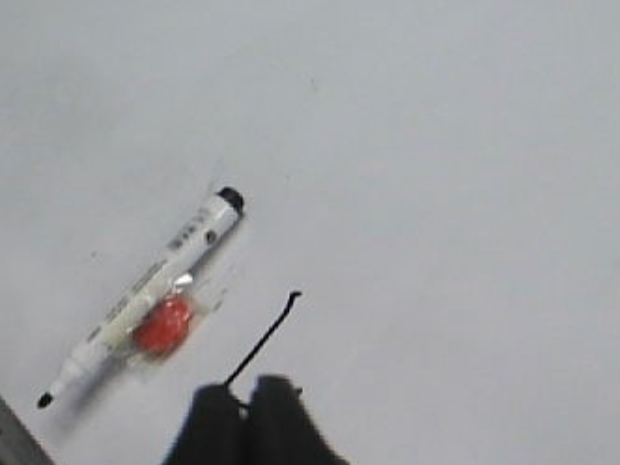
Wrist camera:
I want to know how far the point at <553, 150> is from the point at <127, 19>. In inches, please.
11.1in
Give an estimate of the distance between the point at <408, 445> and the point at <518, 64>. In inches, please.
6.5in
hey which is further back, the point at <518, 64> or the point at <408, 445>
The point at <518, 64>
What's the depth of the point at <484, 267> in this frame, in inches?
14.0in
